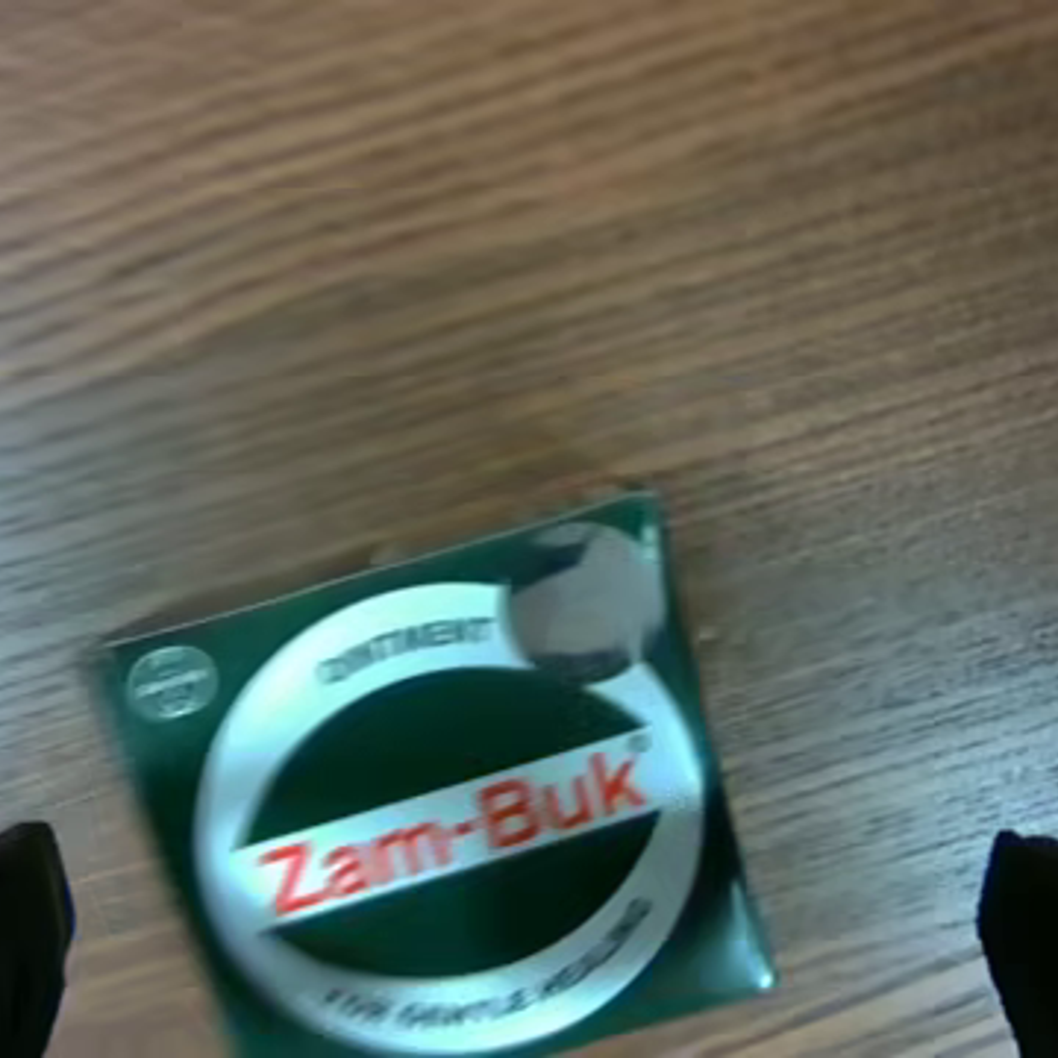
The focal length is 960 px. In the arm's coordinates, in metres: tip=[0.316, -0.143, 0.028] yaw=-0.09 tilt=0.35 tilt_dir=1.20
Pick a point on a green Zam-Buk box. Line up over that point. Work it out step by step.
Green Zam-Buk box: at (427, 783)
Where the gripper would land: (536, 818)
Error right in the picture ~ -0.012 m
Error up in the picture ~ 0.004 m
Picture right, in the arm's axes = (cos(yaw), sin(yaw)) = (cos(-0.09), sin(-0.09)) = (0.996, -0.090)
Picture up, in the arm's axes = (-sin(yaw), cos(yaw)) = (0.090, 0.996)
Move = error right * picture right + error up * picture up = -0.012 * (0.996, -0.090) + 0.004 * (0.090, 0.996) = (-0.012, 0.005) m
New position = tip + move = (0.316, -0.143) + (-0.012, 0.005) = (0.304, -0.138) m
Distance to move = sqrt((-0.012)**2 + 0.005**2) = 0.013 m
Lined up already (within 0.02 m)? 0.013 < 0.02, so yes
